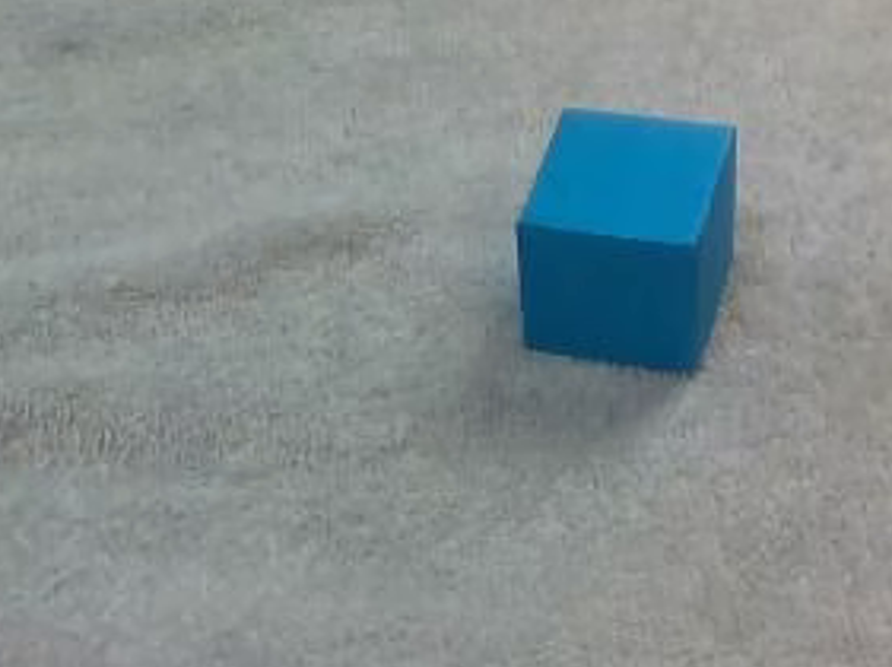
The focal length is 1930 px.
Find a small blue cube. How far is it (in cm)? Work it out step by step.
Pixel: (626, 230)
Edges: (612, 360), (638, 120)
Apparent span = √((638 − 612)² + (360 − 120)²) = 241 px
Real span ≈ 5.4 cm
Depth = focal length × real span ÷ apparent span = 1930 × 5.4 ÷ 241 = 43.2 cm
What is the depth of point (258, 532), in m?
0.417
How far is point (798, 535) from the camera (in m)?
0.399
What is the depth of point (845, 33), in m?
0.506
